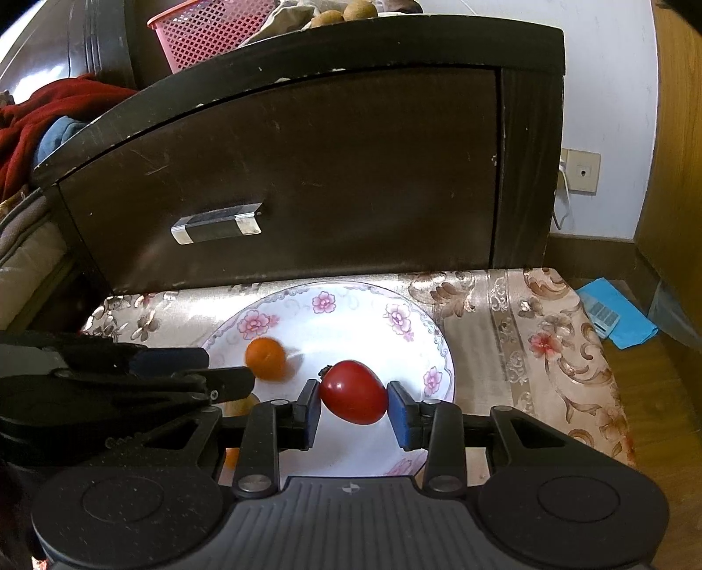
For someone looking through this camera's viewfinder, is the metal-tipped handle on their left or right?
Left

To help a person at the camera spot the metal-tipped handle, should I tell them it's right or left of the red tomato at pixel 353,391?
Left

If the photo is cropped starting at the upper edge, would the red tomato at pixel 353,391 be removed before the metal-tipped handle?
No

